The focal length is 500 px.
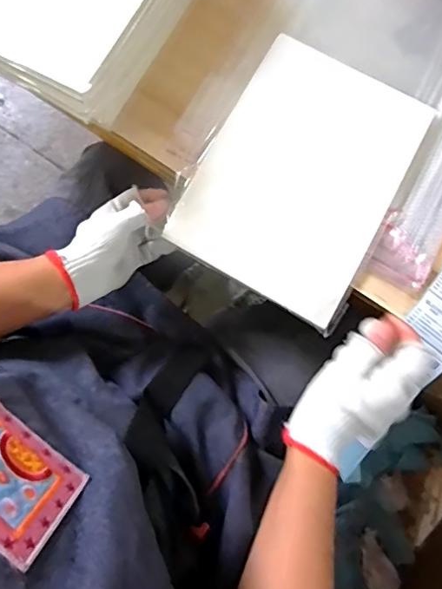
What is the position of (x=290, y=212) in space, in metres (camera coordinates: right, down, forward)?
(0.072, -0.086, 0.511)

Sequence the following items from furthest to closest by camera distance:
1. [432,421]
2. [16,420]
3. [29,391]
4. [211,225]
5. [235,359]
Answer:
[432,421], [235,359], [211,225], [29,391], [16,420]

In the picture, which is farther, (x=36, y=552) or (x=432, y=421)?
(x=432, y=421)

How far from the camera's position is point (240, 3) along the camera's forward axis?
1.717ft

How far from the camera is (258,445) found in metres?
0.52

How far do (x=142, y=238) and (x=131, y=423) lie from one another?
197mm

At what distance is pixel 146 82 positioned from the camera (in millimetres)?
518

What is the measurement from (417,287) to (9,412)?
37.8 cm

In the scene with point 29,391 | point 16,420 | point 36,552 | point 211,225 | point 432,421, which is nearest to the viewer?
point 36,552

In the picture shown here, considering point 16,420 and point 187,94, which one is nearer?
point 16,420

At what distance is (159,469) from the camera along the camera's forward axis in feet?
1.51

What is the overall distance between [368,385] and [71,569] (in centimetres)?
26.5

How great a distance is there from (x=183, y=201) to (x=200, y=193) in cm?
1.9

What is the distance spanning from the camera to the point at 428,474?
47.01 inches

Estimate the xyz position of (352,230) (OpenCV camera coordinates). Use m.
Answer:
(0.135, -0.067, 0.505)

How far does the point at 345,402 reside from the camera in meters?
0.44

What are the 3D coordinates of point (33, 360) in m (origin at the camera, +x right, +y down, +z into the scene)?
(-0.169, 0.057, 0.459)

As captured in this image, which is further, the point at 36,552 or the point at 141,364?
the point at 141,364

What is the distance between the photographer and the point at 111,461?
352mm

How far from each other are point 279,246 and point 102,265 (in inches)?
7.00

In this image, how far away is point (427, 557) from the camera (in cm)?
115.3

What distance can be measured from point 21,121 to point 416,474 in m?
1.37

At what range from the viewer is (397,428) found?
1224 mm
